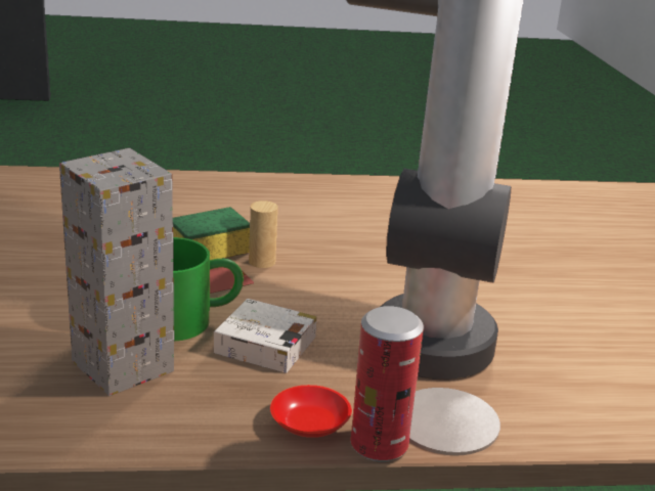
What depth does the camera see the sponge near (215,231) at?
117.6 centimetres

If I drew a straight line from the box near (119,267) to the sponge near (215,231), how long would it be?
29.6 centimetres

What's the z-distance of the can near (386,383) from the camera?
83.2 centimetres

